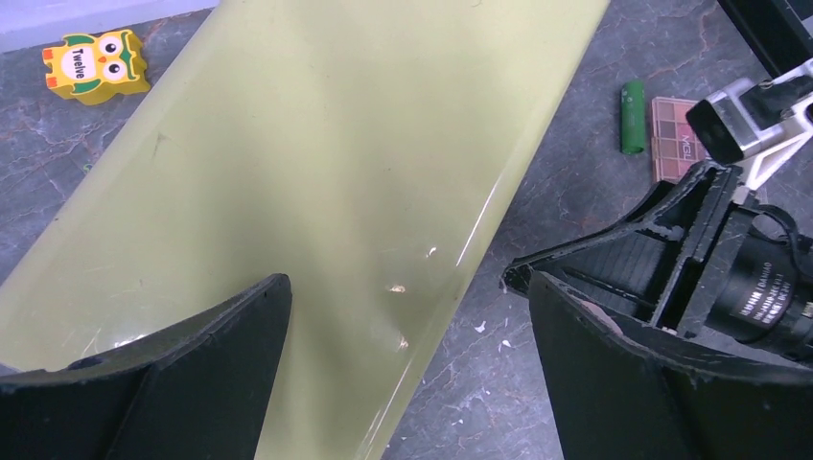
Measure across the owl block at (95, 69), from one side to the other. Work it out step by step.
Real size ≈ 5.5 cm
Edges: (91, 34), (99, 103)
Size in pixels = sqrt((99 - 91)^2 + (103 - 34)^2) = 69 px
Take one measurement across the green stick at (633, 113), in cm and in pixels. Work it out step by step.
Real size ≈ 7.0 cm
Edges: (633, 80), (633, 153)
Size in pixels = 153 - 80 = 73 px
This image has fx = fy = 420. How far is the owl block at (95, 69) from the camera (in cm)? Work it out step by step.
Distance from the camera = focal length * real size / size in pixels = 420 * 5.5 / 69 = 33.5 cm
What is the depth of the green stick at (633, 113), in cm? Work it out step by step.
Distance from the camera = focal length * real size / size in pixels = 420 * 7.0 / 73 = 40.3 cm
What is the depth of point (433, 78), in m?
0.175
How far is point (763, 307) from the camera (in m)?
0.206
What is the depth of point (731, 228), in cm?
19.9
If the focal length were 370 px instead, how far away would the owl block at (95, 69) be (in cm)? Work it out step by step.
Distance from the camera = focal length * real size / size in pixels = 370 * 5.5 / 69 = 29.5 cm
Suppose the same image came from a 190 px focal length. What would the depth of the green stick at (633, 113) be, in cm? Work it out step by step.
Distance from the camera = focal length * real size / size in pixels = 190 * 7.0 / 73 = 18.2 cm
